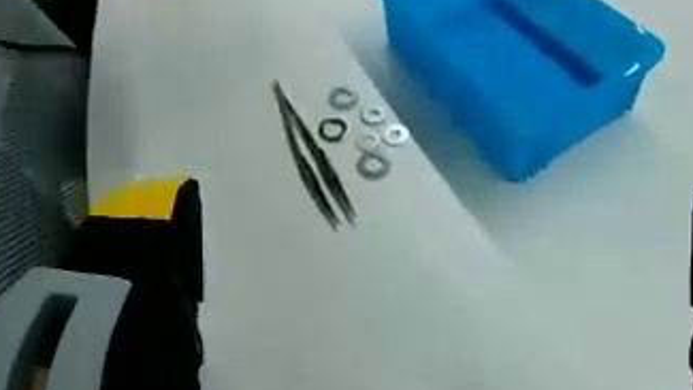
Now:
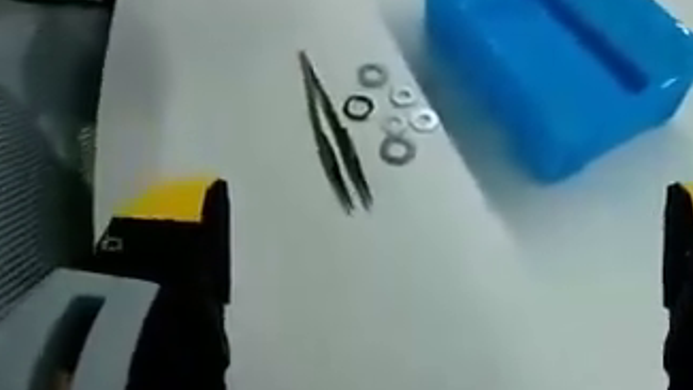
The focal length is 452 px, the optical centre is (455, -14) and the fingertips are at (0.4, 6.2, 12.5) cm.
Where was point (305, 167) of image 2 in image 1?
[289, 189]
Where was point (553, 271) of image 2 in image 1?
[529, 267]
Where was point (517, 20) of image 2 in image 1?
[476, 34]
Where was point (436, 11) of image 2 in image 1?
[397, 33]
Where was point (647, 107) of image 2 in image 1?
[605, 103]
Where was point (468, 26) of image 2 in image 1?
[429, 44]
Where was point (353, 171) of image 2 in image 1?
[334, 189]
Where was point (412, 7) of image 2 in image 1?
[374, 30]
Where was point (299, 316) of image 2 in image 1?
[293, 327]
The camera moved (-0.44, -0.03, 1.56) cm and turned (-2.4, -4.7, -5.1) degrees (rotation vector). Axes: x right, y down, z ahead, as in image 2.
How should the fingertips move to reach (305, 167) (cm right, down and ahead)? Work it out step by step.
In image 1: (289, 189)
Lens distortion: too large to triangulate
Estimated depth ≈ 21.5 cm
Right of the camera ≈ -7.8 cm
Down from the camera ≈ 9.5 cm
From the fingertips = (right, down, depth) - fingertips = (-7.8, 9.5, 21.5) - (0.4, 6.2, 12.5) = (-8.2, 3.3, 9.0) cm
Between the fingers? no
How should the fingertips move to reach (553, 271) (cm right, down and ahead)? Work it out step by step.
In image 1: (529, 267)
Lens distortion: too large to triangulate
Estimated depth ≈ 17.7 cm
Right of the camera ≈ 4.6 cm
Down from the camera ≈ 13.3 cm
From the fingertips = (right, down, depth) - fingertips = (4.6, 13.3, 17.7) - (0.4, 6.2, 12.5) = (4.2, 7.1, 5.2) cm
Between the fingers? no
